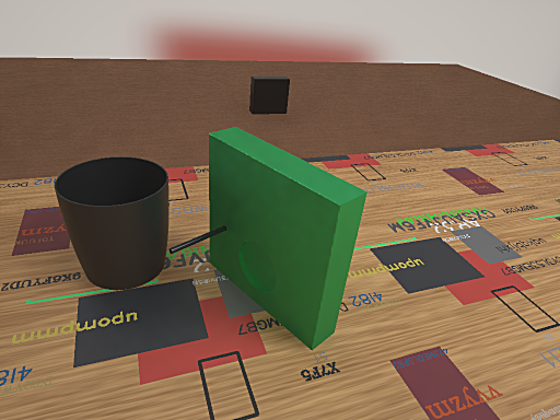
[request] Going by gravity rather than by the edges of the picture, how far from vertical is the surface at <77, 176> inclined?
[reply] ~1°.
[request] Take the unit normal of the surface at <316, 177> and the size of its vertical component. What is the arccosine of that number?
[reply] ~0°.
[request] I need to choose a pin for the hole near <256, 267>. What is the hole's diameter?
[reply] ~5 cm.
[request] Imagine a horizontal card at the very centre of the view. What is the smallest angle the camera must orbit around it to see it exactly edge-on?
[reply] ~32°.
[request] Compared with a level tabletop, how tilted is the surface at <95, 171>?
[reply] ~89°.
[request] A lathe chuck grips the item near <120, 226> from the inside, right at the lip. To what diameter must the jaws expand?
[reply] ~9 cm.
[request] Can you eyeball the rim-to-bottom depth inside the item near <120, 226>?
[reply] ~9 cm.
